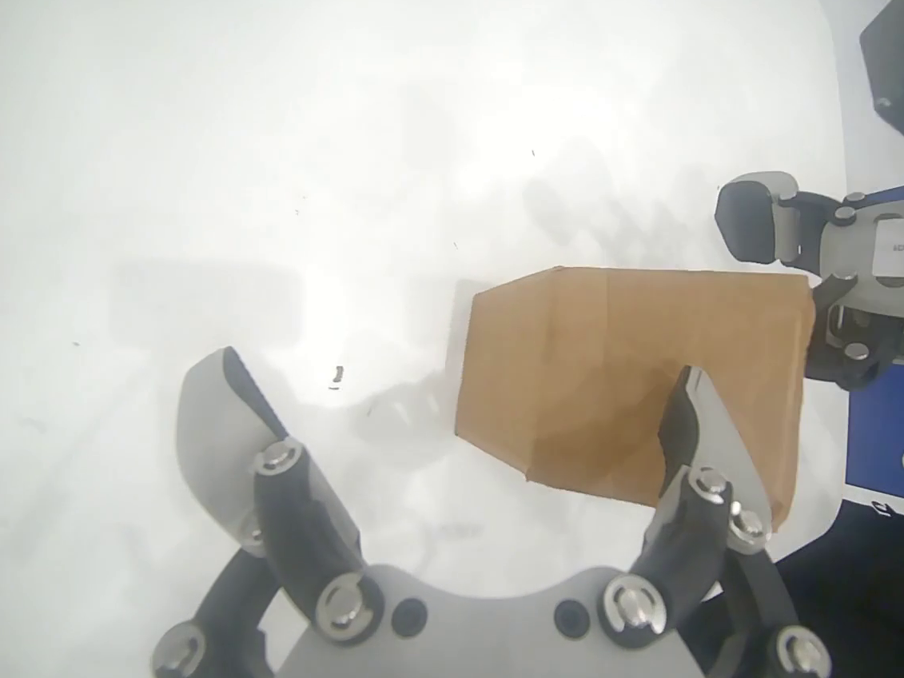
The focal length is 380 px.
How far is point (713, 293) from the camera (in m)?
0.127
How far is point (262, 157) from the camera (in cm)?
16.5
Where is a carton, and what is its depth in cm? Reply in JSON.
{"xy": [638, 347], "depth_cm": 13.2}
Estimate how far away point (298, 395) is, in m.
0.174
